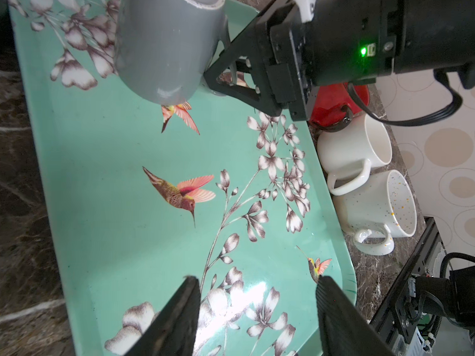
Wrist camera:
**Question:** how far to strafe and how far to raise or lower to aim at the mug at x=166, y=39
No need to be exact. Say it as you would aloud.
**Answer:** Left seven centimetres and up ten centimetres

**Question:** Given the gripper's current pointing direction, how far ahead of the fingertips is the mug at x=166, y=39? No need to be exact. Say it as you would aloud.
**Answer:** Twelve centimetres

